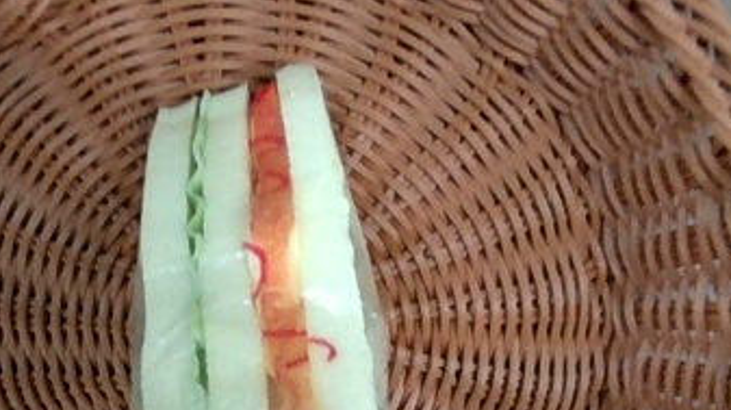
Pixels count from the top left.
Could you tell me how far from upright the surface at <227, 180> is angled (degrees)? 41°
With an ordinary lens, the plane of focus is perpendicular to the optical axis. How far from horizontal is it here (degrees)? 6°
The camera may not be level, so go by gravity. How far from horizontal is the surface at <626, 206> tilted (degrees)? 64°
